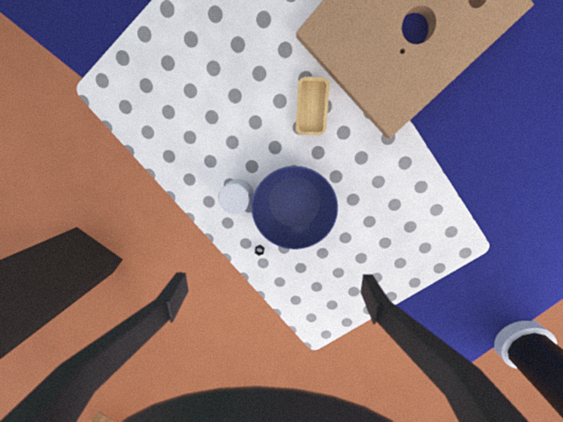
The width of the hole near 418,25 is 1.7 in.
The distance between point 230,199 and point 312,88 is 7.8 in.
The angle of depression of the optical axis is 73°.
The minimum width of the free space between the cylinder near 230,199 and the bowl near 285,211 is 0.2 in.
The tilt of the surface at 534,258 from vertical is 90°.
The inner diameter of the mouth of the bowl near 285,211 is 4.8 in.
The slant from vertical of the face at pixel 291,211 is 90°.
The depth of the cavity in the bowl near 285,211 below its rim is 1.7 in.
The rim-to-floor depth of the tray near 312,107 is 0.3 in.
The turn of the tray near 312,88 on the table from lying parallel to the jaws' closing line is 88°.
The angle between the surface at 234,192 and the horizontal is 0°.
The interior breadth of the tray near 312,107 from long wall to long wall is 1.4 in.
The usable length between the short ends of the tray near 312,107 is 2.7 in.
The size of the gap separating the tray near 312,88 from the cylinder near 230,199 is 4.3 in.
